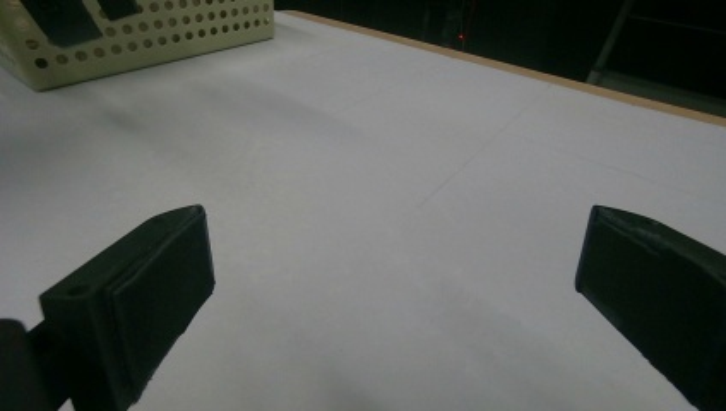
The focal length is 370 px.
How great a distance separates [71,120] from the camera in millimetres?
282

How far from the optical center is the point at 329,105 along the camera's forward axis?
32.9cm

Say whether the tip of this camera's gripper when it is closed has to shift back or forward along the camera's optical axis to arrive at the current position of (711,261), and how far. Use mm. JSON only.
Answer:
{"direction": "back", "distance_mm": 48}

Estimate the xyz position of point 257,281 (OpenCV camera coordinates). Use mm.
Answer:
(-49, 36, 173)

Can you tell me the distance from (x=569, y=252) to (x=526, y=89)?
0.244m

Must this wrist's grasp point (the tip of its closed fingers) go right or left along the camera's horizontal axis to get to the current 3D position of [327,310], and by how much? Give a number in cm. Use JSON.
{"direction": "left", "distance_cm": 2.4}

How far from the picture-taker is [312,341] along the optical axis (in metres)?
0.151

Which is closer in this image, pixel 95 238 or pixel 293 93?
pixel 95 238

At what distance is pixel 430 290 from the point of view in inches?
6.91

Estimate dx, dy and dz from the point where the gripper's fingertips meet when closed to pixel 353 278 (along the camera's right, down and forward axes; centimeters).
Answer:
(-1.3, 2.8, 6.6)

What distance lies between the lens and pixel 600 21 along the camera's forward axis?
52.17 inches

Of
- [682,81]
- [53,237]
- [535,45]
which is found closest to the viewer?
[53,237]

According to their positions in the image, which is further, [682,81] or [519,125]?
[682,81]

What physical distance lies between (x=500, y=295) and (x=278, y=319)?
0.103m

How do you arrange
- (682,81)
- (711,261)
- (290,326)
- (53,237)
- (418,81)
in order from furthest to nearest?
(682,81) > (418,81) > (53,237) > (290,326) > (711,261)

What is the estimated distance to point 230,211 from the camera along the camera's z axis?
211 millimetres

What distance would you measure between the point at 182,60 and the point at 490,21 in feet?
5.536

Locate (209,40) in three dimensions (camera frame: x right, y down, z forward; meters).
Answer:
(-0.169, -0.183, 0.410)

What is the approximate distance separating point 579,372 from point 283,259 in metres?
0.138

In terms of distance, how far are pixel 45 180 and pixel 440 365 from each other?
0.812 feet

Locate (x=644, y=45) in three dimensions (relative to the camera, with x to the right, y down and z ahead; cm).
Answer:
(98.5, -55.8, 128.9)

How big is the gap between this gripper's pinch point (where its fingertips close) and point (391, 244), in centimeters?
8.7

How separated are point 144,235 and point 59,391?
0.028 meters

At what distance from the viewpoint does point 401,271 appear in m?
0.184

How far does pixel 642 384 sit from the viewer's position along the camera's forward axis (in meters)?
0.146

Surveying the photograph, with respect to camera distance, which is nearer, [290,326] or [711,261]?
[711,261]

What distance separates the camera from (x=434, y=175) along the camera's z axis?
0.251 metres
